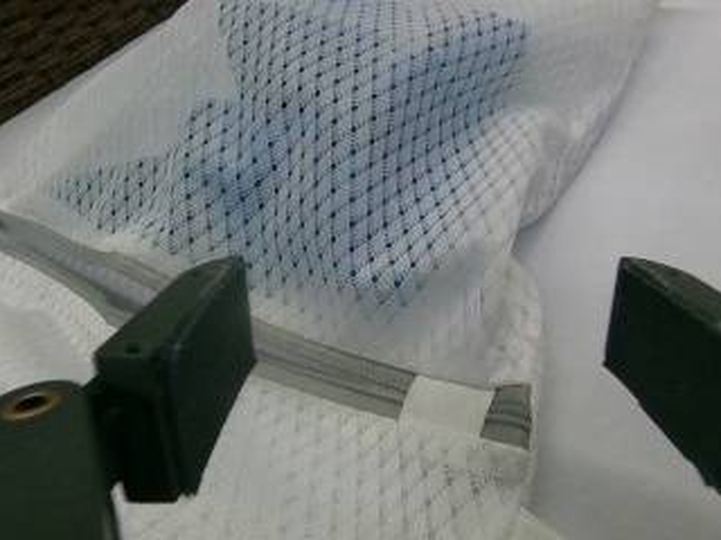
Question: quick check: the point at (x=379, y=318) or the point at (x=499, y=444) closer to cam?
Answer: point at (x=499, y=444)

Question: quick check: the point at (x=197, y=437) or the point at (x=7, y=41) closer to cam?
Answer: point at (x=197, y=437)

Question: quick check: the point at (x=402, y=365) or the point at (x=185, y=403) closer to cam?
Answer: point at (x=185, y=403)

Question: 30mm — is the point at (x=109, y=417) closer than that to the camera?
Answer: nope

Question: Measure how far the point at (x=402, y=365) and the point at (x=109, y=417) are from each other. Answer in mm. Digits only.
Answer: 96

Question: I'd like to know the distance between the point at (x=379, y=318) and the point at (x=499, y=444). Answer in mm. Digits only.
Answer: 52

